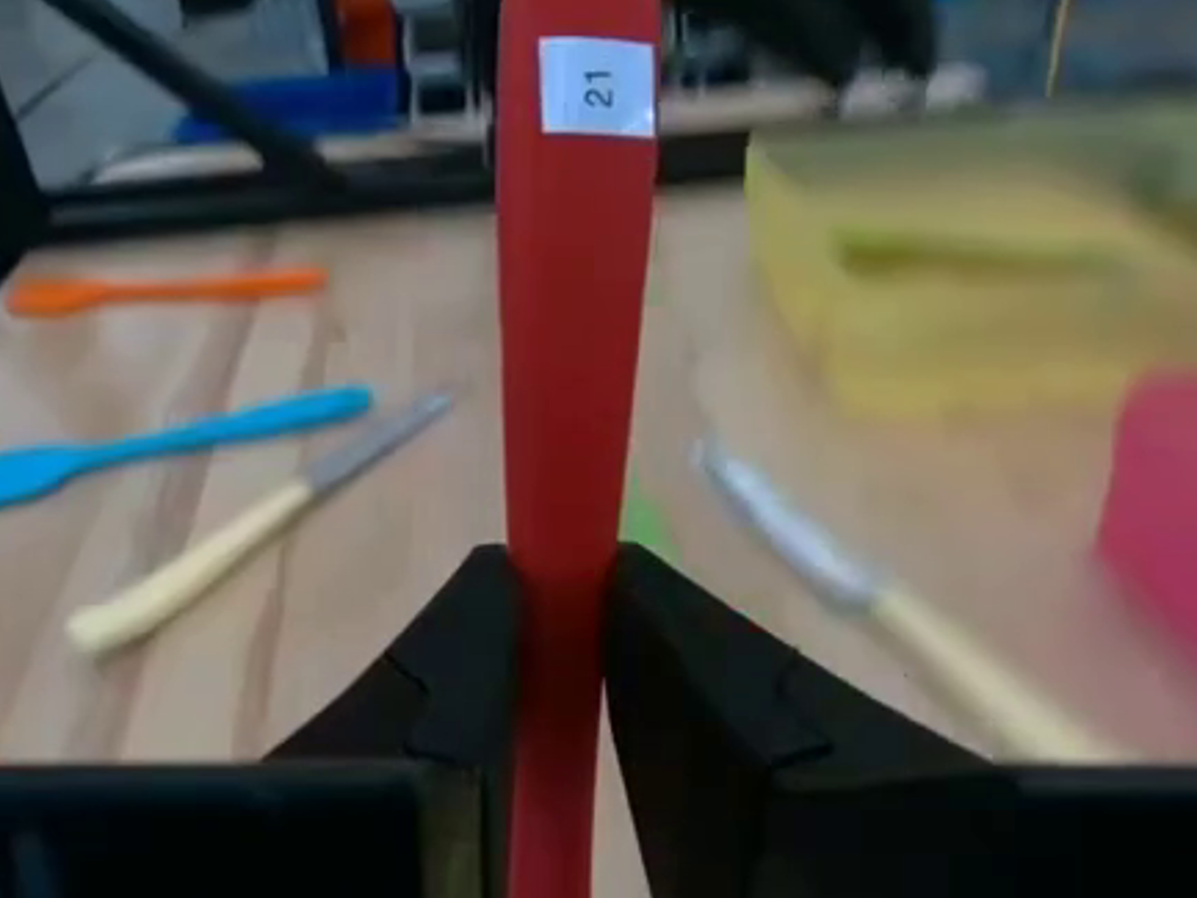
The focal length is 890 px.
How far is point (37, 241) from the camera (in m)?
0.621
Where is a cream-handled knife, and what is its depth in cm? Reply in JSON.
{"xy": [109, 625], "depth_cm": 32.7}
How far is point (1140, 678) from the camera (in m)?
0.285
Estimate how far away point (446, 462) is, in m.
0.403
